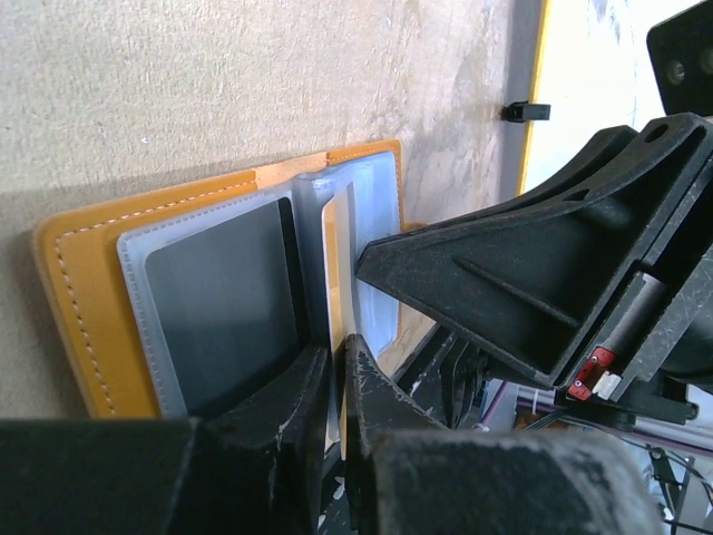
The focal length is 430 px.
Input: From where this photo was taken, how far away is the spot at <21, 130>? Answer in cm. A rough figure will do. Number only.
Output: 8
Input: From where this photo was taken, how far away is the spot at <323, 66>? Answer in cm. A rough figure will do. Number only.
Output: 15
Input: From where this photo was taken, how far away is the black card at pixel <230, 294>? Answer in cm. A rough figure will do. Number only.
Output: 12
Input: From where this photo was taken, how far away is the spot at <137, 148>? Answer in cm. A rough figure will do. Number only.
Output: 9
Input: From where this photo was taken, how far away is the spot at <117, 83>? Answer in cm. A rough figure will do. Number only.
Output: 9
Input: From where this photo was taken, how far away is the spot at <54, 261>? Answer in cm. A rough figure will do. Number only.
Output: 8
